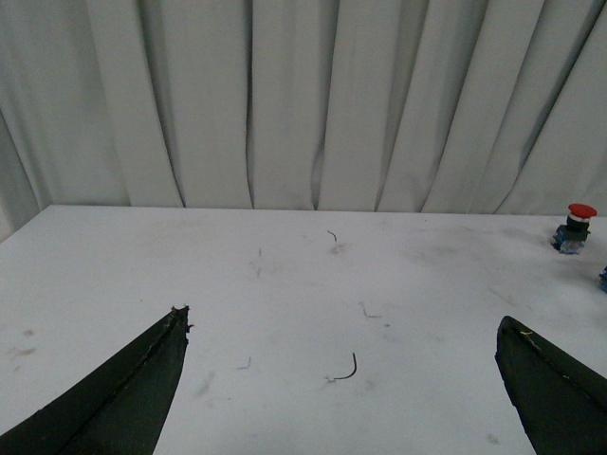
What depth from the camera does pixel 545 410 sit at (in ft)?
0.268

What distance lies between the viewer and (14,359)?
39.3 cm

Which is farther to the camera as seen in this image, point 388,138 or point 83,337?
point 388,138

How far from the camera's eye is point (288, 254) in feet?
1.902

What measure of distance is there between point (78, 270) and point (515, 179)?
0.719m

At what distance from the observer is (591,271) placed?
570 millimetres

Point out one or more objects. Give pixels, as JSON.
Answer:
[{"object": "small bent wire", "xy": [355, 367]}]

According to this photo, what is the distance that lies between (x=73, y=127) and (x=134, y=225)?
0.179 meters

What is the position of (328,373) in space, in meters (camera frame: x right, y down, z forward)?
(0.026, 0.147, 0.394)

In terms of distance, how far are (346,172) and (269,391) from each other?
39.0cm

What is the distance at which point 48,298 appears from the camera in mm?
480

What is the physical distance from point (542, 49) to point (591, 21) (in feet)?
0.220

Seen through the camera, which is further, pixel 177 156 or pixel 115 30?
pixel 177 156

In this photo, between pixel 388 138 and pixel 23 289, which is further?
pixel 388 138

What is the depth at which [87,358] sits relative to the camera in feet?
1.307

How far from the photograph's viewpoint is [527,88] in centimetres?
56.2

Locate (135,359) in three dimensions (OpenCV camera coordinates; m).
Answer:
(-0.035, 0.026, 0.077)

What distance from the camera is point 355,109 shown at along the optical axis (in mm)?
573
